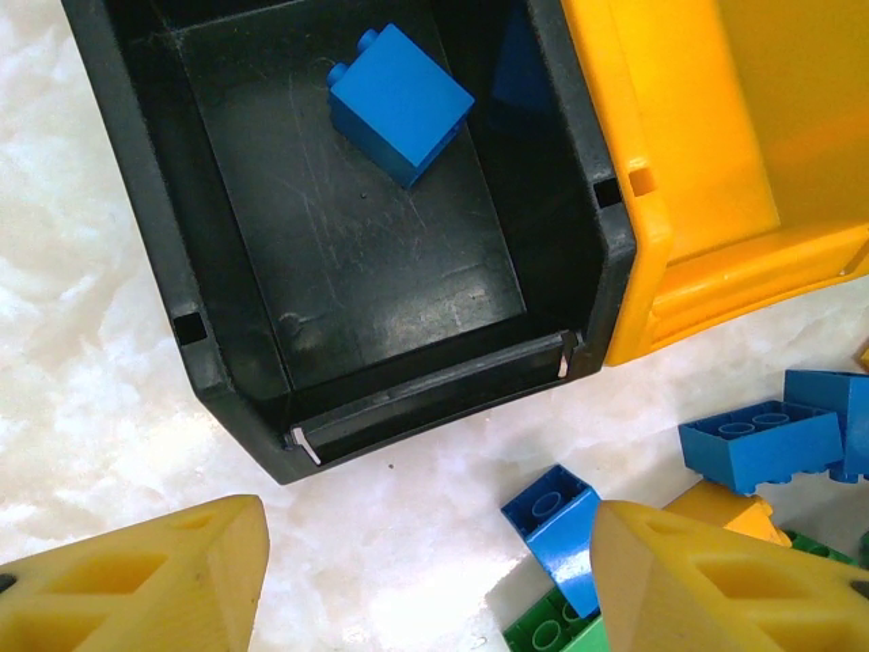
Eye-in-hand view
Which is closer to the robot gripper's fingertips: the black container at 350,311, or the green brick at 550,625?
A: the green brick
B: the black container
B
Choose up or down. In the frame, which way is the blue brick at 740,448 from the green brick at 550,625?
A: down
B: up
B
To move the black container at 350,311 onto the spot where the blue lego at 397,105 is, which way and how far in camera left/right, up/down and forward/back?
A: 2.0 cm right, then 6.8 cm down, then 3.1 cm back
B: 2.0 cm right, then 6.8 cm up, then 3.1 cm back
B
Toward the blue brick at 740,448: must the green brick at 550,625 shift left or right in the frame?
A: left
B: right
B
